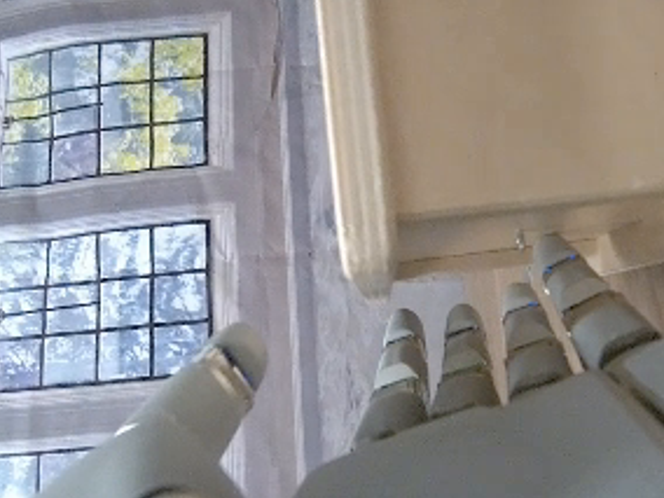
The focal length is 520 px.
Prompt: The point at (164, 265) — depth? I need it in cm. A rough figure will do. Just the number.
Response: 64

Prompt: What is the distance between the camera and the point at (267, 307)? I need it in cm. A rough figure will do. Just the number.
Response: 62

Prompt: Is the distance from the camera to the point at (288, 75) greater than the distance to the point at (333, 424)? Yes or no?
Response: Yes

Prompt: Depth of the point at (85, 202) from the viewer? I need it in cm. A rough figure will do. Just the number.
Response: 68

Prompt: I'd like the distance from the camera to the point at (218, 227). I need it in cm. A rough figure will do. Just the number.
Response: 65

